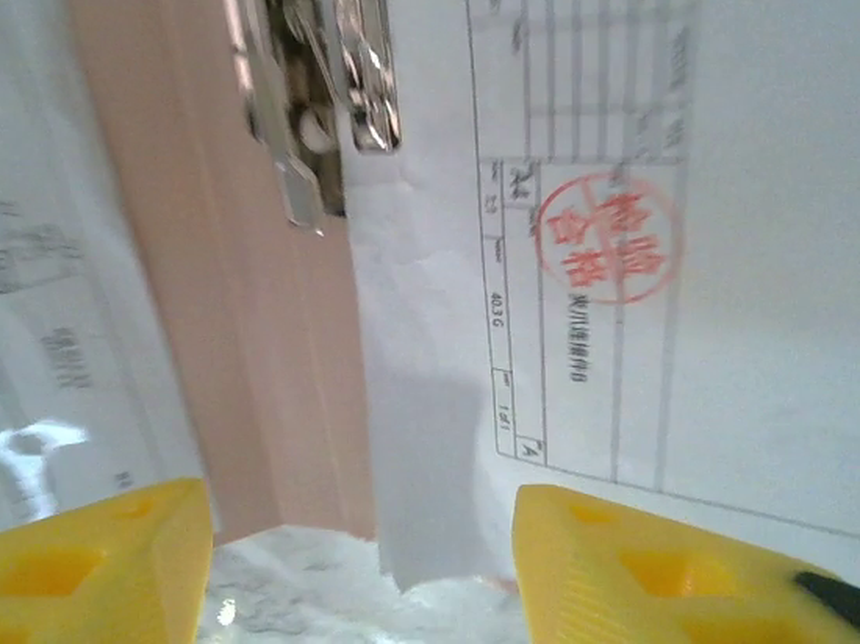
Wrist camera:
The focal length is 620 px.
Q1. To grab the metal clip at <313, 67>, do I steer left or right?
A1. Left!

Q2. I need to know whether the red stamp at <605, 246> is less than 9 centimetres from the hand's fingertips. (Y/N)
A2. Y

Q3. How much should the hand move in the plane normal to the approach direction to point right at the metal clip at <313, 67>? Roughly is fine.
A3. It's 1 centimetre left and 6 centimetres up in the gripper's frame.

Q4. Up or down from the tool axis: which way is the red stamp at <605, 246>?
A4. In the gripper's own frame, the vertical direction toward the red stamp at <605, 246> is up.

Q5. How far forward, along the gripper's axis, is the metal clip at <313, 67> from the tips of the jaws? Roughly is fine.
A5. Around 6 centimetres forward.

